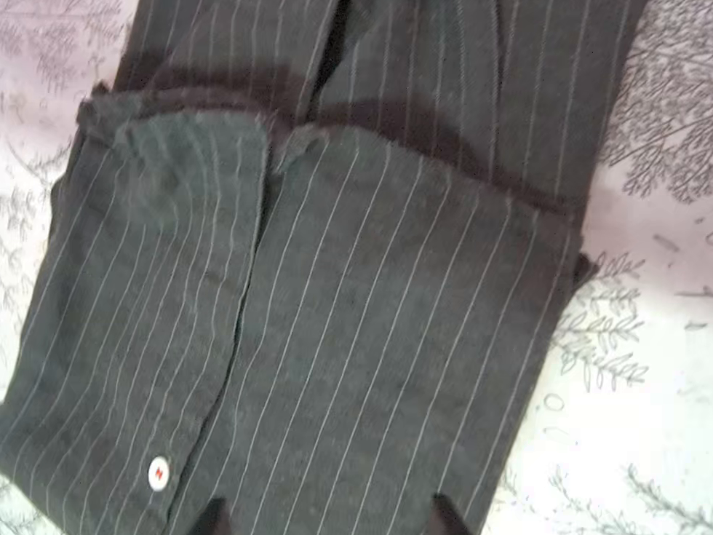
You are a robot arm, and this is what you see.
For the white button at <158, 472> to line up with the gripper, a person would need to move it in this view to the right.
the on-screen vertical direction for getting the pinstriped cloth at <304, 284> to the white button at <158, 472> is down
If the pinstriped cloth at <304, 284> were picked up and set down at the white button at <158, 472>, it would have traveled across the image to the left.
